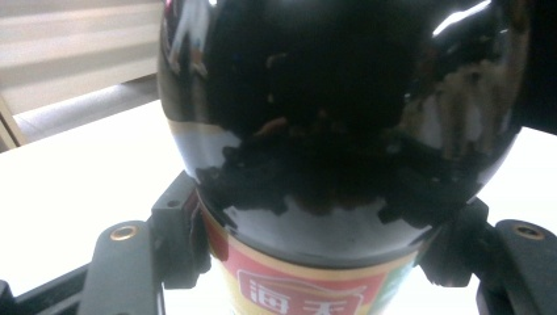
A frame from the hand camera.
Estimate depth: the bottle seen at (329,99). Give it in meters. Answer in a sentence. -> The estimated depth of the bottle seen at (329,99) from the camera is 0.041 meters.
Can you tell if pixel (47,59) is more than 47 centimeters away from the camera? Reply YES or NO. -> YES
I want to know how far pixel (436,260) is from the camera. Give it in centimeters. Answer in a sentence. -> The range from the camera to pixel (436,260) is 7.9 centimeters.
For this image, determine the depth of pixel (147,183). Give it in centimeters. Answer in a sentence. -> The camera is separated from pixel (147,183) by 24.4 centimeters.
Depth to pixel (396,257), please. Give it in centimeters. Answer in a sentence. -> In this image, the depth of pixel (396,257) is roughly 6.3 centimeters.
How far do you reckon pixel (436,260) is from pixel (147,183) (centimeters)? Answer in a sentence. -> The vector from pixel (436,260) to pixel (147,183) has a length of 22.8 centimeters.
